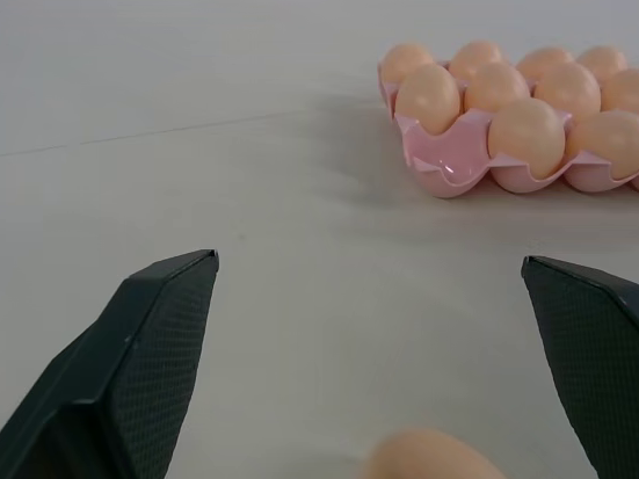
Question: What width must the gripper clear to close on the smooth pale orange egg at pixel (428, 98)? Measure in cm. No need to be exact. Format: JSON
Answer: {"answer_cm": 4}

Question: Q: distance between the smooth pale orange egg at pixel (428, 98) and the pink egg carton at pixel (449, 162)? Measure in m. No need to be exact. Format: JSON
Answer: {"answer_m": 0.04}

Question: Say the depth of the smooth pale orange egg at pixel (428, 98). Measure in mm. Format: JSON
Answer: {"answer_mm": 266}

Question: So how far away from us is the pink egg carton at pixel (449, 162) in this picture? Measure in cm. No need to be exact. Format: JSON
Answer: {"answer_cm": 25}

